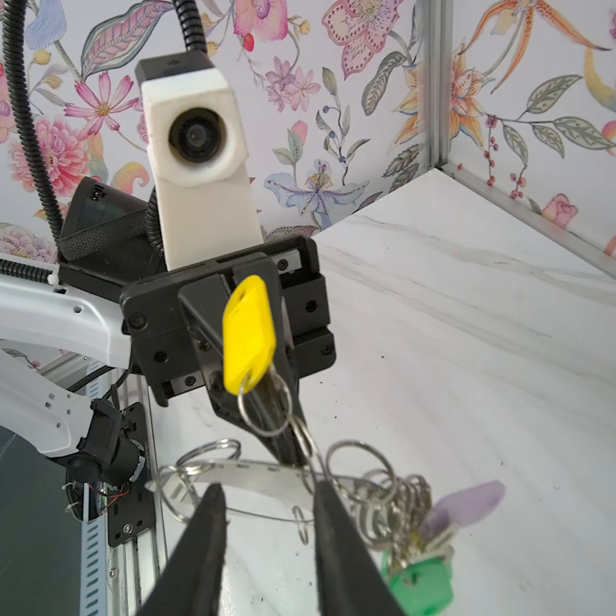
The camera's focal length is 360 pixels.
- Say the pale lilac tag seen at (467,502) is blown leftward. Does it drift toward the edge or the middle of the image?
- The middle.
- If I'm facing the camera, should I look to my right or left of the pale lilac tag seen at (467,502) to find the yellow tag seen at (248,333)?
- Right.
